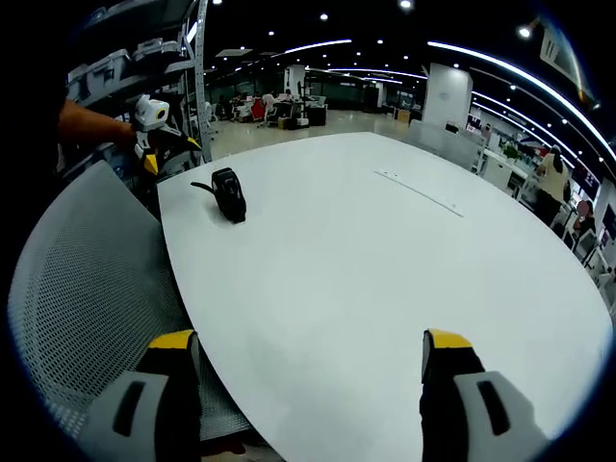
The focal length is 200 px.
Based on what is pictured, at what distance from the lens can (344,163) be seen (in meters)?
0.63

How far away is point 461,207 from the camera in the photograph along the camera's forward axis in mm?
462

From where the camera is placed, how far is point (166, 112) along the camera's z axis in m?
0.30

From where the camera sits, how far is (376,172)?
0.58 meters

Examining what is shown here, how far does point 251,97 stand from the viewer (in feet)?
14.76

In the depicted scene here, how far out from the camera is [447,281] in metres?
0.27

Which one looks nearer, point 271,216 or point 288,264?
point 288,264

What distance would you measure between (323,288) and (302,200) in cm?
22.6

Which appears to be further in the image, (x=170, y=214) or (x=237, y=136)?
(x=237, y=136)

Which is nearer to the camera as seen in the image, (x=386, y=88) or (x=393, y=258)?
(x=393, y=258)

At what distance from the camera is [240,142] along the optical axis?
352.3cm

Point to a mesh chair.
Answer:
(88, 290)

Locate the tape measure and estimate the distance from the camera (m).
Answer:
[228,192], 0.346 m

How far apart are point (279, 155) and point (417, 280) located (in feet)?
1.97

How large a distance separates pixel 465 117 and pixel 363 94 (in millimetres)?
3213

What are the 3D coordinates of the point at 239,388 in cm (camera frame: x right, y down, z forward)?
(-7.4, 15.4, 15.7)

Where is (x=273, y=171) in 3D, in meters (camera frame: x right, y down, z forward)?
(-0.107, -0.188, 0.552)

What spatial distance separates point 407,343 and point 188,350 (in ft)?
0.74

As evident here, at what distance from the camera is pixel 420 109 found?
433.1cm
